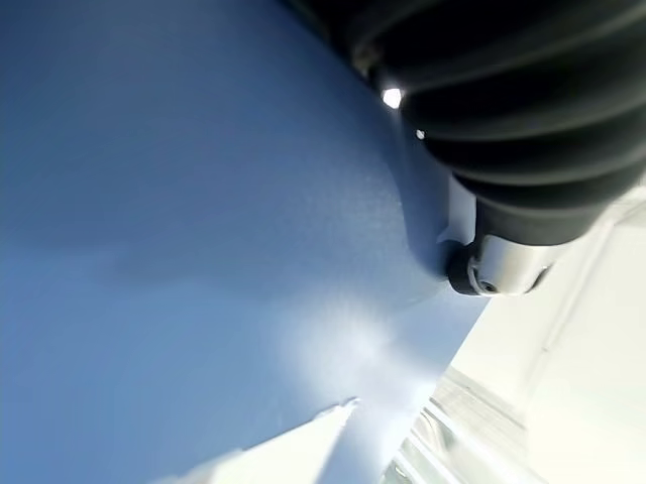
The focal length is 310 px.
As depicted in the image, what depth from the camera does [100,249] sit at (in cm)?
5.1

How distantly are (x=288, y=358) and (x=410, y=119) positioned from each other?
0.064 meters

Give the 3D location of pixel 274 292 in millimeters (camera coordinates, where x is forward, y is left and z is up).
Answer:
(71, 12, -8)

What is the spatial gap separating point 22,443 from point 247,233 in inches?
1.93

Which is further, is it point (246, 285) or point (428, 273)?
point (428, 273)

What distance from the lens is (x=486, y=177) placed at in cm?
6.9

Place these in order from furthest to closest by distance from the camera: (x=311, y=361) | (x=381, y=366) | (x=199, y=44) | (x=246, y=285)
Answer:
(x=381, y=366), (x=311, y=361), (x=246, y=285), (x=199, y=44)

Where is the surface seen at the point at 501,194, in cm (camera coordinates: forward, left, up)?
(7.4, -4.0, 1.5)

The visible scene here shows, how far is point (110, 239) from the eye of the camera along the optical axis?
5.1 cm

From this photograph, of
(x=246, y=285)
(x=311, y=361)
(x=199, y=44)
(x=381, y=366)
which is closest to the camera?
(x=199, y=44)

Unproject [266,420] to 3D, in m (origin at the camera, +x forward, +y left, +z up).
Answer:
(0.084, 0.017, -0.043)

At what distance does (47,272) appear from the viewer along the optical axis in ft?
0.156

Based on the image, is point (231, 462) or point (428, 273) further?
point (428, 273)

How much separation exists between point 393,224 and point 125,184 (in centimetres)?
6.2

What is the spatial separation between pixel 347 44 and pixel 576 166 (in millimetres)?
48

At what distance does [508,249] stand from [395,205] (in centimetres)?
3.5

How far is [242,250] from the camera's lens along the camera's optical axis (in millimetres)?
62

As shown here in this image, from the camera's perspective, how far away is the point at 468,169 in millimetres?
70

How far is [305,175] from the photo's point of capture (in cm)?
6.4

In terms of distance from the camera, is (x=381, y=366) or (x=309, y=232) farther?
(x=381, y=366)

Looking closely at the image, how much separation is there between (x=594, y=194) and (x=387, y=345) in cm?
7.0

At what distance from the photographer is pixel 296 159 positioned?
2.40 inches

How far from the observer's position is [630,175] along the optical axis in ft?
0.176
